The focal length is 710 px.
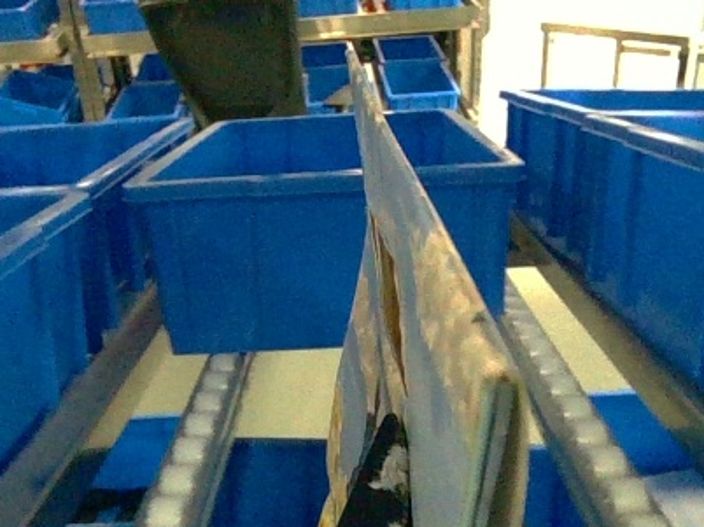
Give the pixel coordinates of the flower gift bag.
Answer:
(431, 354)

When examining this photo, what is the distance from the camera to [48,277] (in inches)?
20.85

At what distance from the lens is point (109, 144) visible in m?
1.026

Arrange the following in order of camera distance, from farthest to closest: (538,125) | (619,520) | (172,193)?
(538,125), (172,193), (619,520)

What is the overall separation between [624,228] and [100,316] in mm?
485

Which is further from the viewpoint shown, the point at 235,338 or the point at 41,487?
the point at 235,338

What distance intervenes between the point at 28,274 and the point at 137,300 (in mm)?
230

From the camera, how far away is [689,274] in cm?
52.8

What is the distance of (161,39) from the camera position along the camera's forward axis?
6.067 ft

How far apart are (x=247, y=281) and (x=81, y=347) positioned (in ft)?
0.503

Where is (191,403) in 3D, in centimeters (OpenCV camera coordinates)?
(-14.1, 12.4, 61.8)

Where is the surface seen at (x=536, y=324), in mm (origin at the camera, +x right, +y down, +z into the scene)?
(188, 63, 726)

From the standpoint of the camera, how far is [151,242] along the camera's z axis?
2.082 ft

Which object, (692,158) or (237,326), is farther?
(237,326)

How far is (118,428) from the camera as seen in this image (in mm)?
571

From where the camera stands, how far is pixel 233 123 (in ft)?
3.234

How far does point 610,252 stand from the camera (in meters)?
0.685

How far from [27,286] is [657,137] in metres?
0.477
